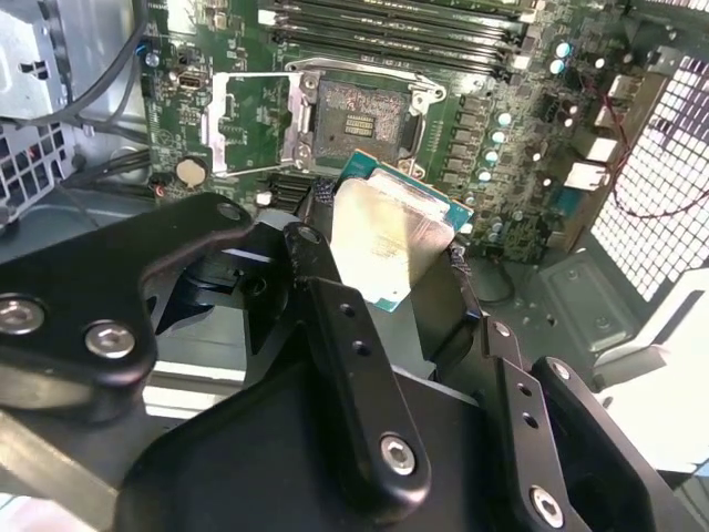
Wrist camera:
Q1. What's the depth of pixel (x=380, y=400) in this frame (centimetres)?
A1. 6.8 centimetres

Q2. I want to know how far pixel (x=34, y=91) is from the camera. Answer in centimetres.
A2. 20.6 centimetres

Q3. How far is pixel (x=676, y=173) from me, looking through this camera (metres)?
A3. 0.226 metres

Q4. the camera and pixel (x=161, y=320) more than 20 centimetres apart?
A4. no

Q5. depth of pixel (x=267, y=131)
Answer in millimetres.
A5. 298 millimetres

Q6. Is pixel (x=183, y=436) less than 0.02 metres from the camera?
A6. no

